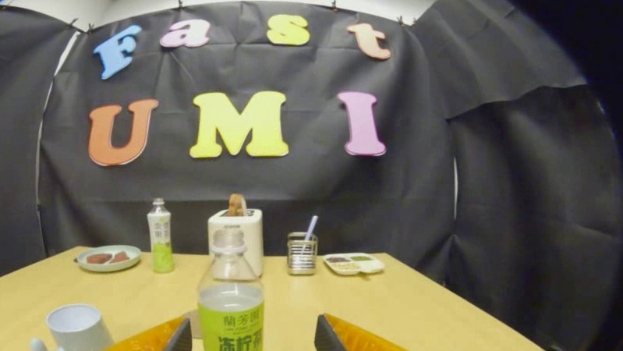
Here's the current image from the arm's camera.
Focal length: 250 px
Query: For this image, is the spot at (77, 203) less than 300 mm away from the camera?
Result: nope
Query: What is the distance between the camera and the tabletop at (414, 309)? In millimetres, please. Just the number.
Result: 375
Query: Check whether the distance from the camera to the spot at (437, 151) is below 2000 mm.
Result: yep
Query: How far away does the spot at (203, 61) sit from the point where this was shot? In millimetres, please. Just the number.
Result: 889
